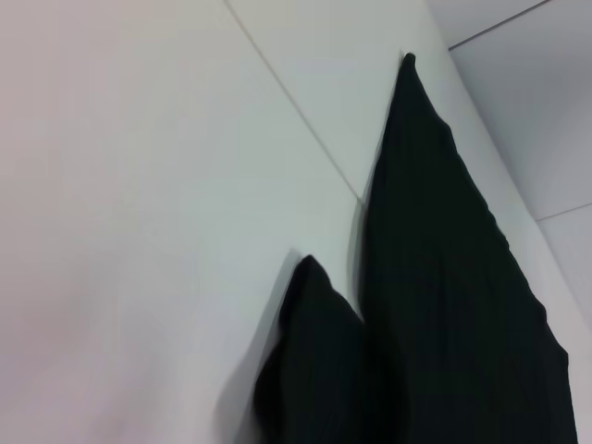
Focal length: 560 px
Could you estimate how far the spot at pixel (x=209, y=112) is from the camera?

28 centimeters

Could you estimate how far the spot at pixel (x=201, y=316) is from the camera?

23 centimeters

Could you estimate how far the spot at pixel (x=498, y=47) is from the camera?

88 centimeters

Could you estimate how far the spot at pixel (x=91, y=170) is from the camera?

21 centimeters

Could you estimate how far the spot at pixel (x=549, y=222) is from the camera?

104 centimeters

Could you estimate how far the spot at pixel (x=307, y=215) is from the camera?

33 centimeters

